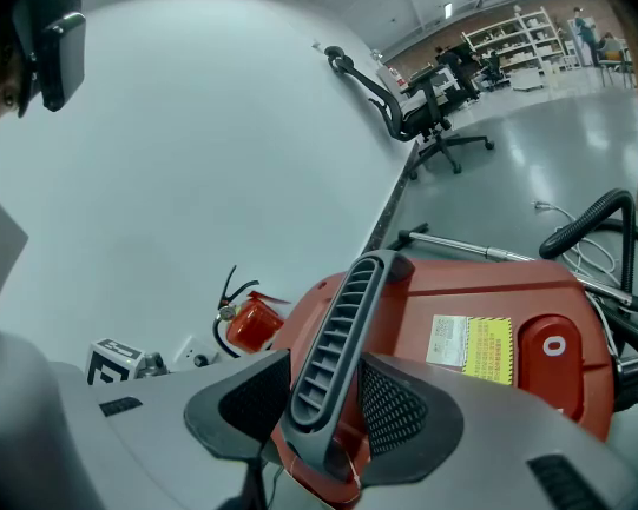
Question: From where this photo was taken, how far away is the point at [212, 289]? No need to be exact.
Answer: Maybe 440mm.

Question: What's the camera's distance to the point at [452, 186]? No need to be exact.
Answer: Estimated at 871mm.

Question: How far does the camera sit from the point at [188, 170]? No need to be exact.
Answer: I'd estimate 426mm.

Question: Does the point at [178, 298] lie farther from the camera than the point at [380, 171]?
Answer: no

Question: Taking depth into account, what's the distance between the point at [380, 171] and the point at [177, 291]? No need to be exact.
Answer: Looks like 1193mm.

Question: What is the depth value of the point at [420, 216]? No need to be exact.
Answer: Roughly 884mm from the viewpoint.

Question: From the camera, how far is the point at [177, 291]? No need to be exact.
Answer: Depth: 383mm.

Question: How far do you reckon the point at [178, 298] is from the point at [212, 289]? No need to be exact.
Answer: approx 92mm

